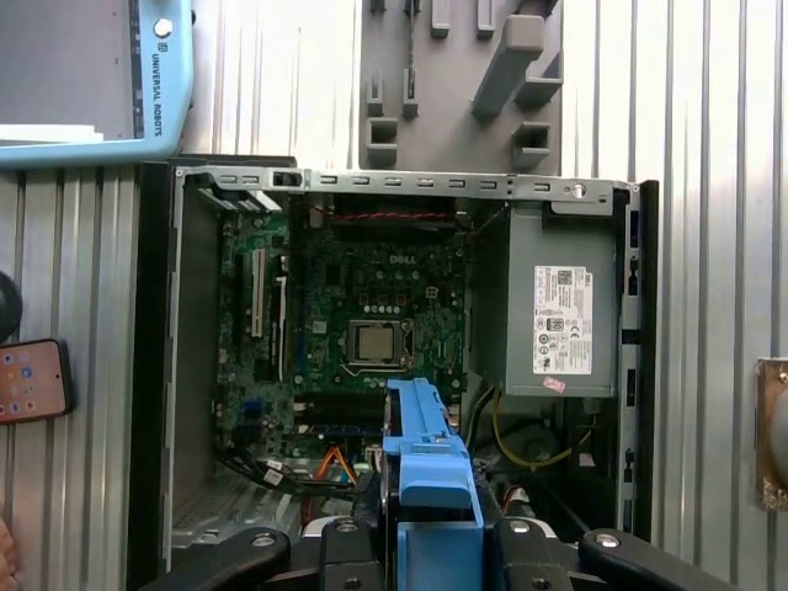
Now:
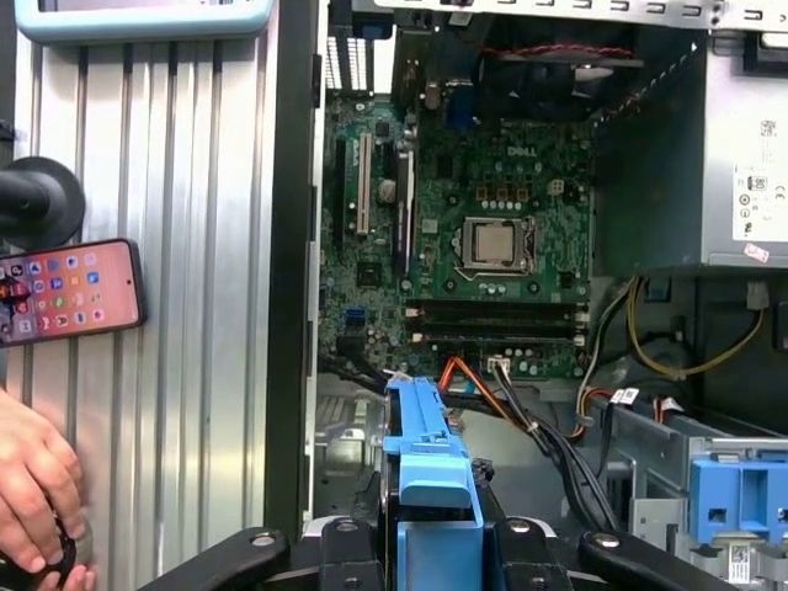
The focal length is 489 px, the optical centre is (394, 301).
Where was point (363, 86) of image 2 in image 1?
[256, 207]
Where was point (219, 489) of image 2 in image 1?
hidden
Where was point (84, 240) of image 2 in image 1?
[20, 340]
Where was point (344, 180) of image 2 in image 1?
[243, 288]
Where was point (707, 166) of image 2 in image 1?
[510, 311]
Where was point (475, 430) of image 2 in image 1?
hidden
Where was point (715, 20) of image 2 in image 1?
[510, 191]
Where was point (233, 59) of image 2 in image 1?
hidden
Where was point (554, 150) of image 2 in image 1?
[431, 259]
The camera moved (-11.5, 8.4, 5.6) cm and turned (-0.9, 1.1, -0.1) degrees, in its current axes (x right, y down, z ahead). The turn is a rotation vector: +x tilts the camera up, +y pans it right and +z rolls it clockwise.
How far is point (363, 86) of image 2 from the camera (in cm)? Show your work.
Same point in image 1: (256, 207)
Lens distortion: small
Without the rotation = (256, 207) rotated by (0.9, -1.1, 0.1) degrees = (246, 198)
Shift in x = 246 - 363 = -117 px
Pixels from centre = 246 - 394 = -148 px
Depth = (focal length × move right - pixels from centre × move ahead) / shift = (489 × (-11.5) - (-148) × 5.6) / (-117) = (-5623.5 - (-828.8)) / (-117) = -4794.7 / (-117) = 41.0 cm
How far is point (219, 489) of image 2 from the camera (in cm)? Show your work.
Same point in image 1: hidden, so can't triangulate
Depth ≈ 43.7 cm
